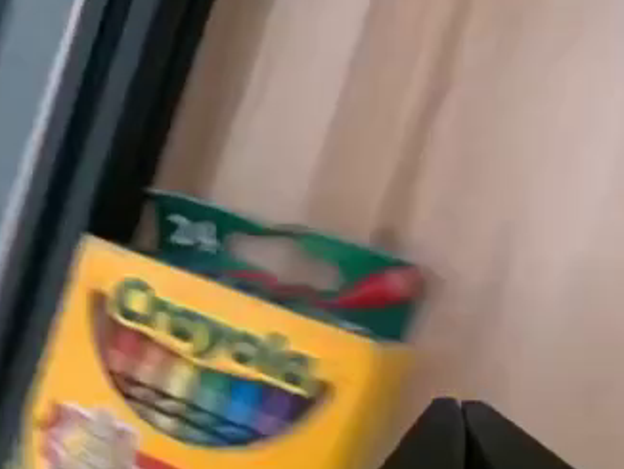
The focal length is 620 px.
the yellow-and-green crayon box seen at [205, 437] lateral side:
left
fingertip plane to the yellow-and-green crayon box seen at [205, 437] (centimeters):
1.9
